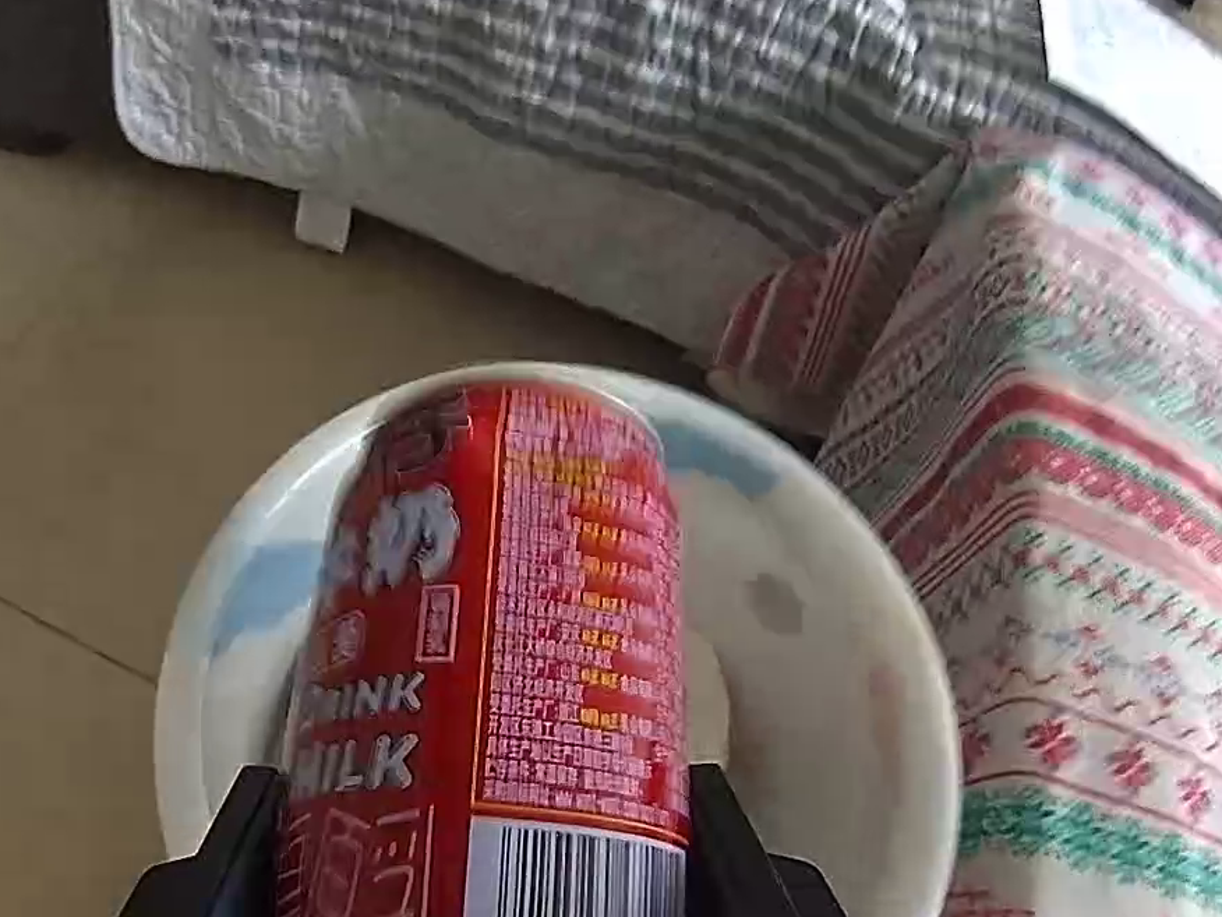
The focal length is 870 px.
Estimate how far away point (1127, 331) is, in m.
0.27
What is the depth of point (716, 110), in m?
0.43
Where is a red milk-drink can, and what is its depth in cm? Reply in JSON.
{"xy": [484, 831], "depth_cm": 7.8}
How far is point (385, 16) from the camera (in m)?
0.45
